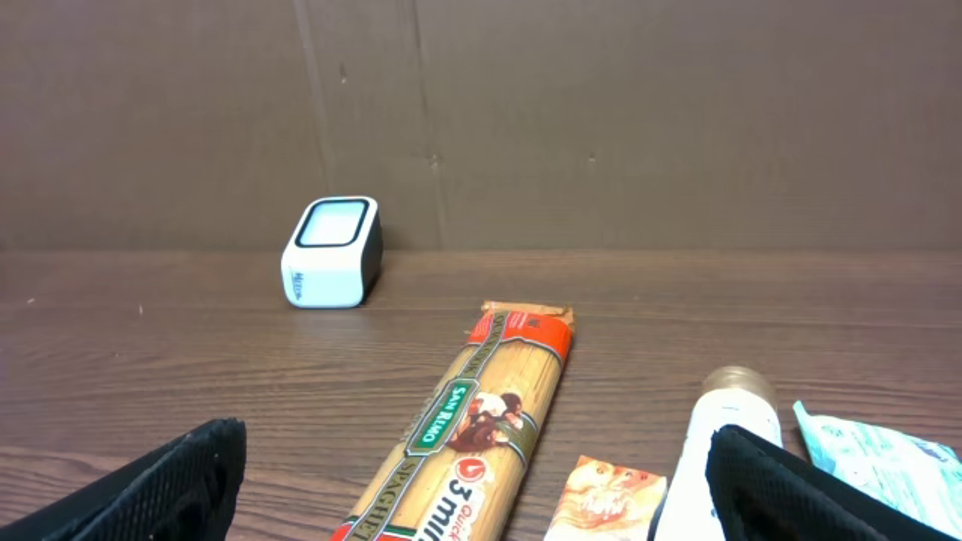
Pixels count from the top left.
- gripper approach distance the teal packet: 12.7 centimeters
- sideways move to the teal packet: 23.5 centimeters to the right
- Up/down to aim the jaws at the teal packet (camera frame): Down
